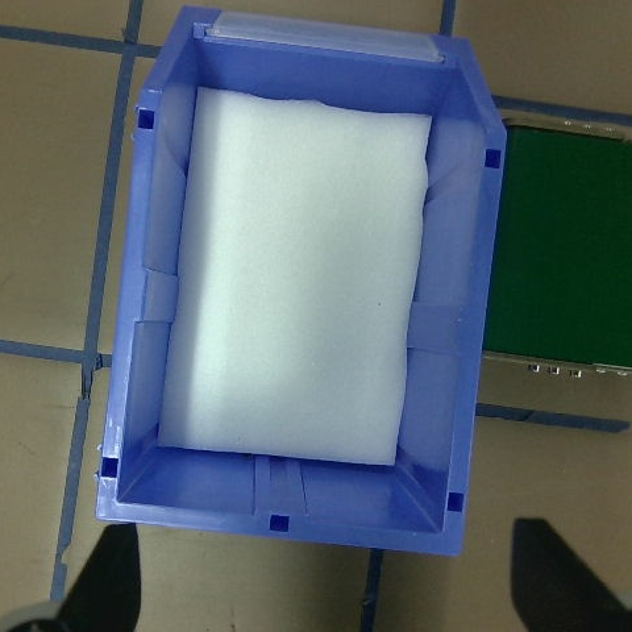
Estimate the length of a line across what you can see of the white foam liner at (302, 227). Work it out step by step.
Real span ≈ 24.9 cm
Opposite edges: (277, 455), (316, 103)
Span in pixels = √((316 - 277)² + (455 - 103)²) = 354 px
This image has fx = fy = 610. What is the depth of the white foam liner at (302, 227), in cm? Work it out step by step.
Distance = focal length × real span / span in pixels = 610 × 24.9 / 354 = 42.9 cm
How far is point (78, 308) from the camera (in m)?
0.462
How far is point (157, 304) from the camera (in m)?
0.361
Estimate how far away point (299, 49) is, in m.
0.394
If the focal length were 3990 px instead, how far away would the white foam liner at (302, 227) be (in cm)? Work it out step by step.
Distance = focal length × real span / span in pixels = 3990 × 24.9 / 354 = 280.7 cm
